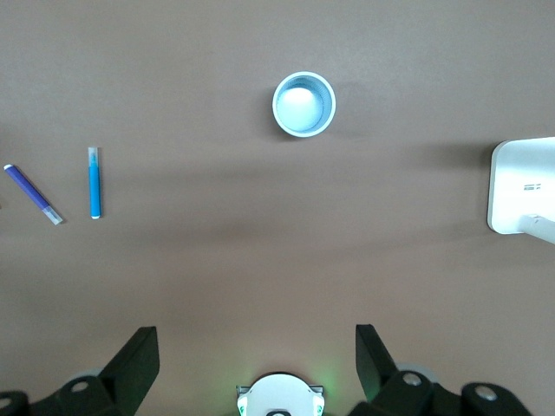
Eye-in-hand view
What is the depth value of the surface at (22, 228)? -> ~637 mm
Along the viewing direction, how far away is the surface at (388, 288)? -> ~656 mm
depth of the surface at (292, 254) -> ~641 mm
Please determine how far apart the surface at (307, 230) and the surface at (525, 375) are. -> ~570 mm
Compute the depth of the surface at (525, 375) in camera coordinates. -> ~704 mm
